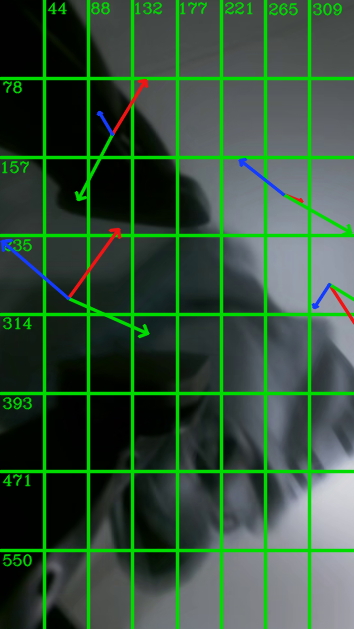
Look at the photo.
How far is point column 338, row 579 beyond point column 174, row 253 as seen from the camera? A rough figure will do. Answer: ~16 cm
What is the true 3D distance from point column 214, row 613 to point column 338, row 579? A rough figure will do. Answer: ~14 cm
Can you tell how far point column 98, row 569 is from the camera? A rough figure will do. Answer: ~27 cm
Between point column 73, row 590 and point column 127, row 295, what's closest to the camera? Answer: point column 127, row 295
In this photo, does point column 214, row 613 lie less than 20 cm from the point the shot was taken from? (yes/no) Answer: no
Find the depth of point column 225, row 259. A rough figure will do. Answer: ~24 cm
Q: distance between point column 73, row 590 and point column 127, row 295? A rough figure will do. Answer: ~23 cm
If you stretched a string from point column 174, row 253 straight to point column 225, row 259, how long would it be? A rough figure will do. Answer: ~4 cm
